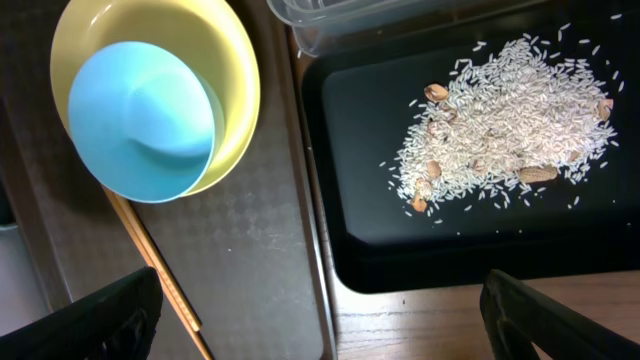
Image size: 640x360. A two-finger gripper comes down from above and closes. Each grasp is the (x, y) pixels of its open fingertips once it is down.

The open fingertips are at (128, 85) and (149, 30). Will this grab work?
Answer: No

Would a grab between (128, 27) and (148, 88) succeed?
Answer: Yes

